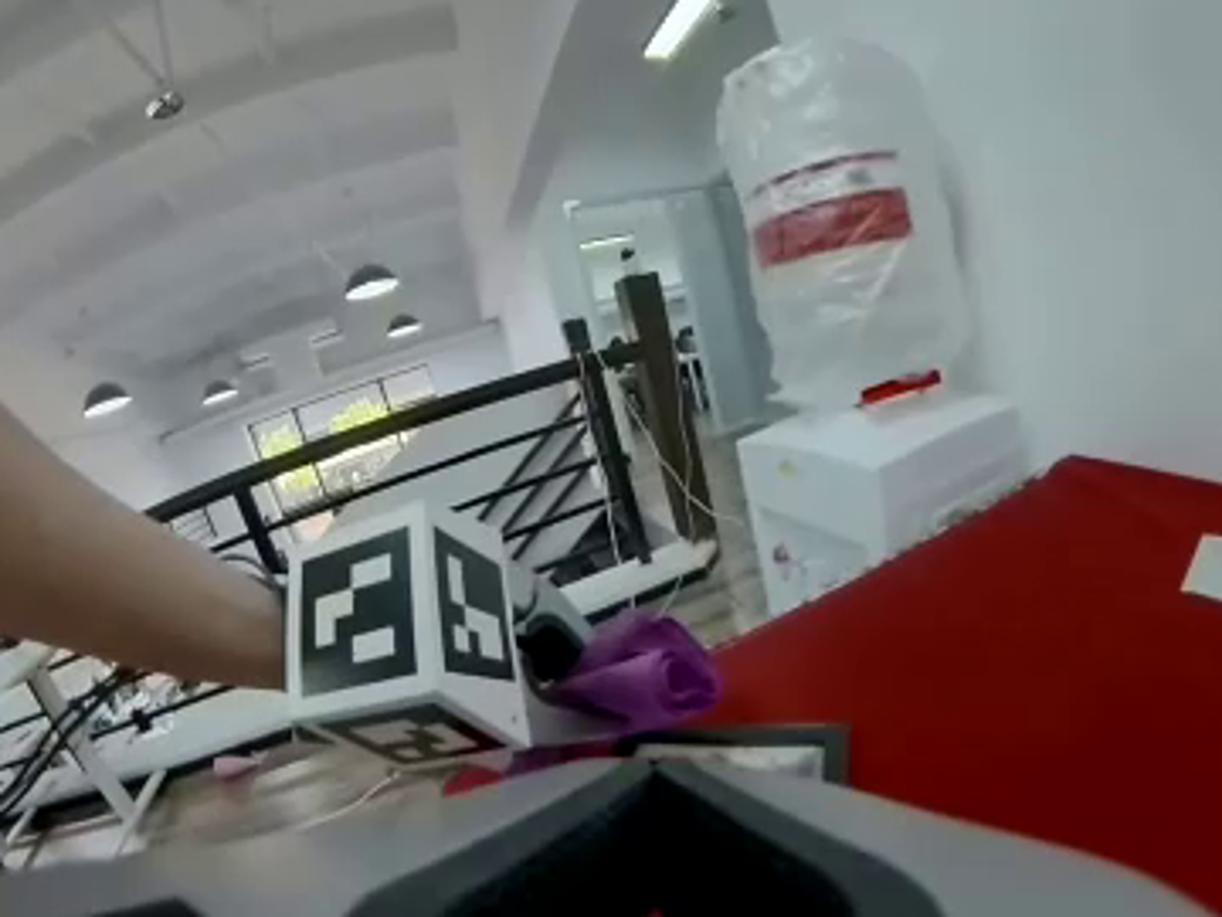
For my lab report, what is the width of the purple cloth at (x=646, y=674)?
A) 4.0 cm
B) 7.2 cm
B
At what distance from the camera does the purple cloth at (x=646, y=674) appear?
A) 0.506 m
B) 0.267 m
B
